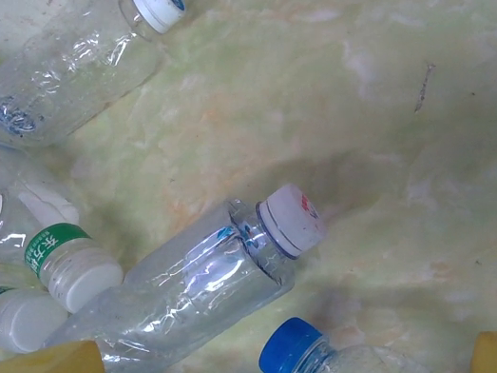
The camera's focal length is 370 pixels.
To have a horizontal scan of the image reach the white-capped bottle near <96, 51> only after the blue cap near <292, 340>, should it begin at the left or right edge?

Right

As the camera sees it, on which side, left or right, is the blue cap near <292, 340> free to be touched without a sideways swipe also catching the white-capped bottle near <96, 51>?

Right

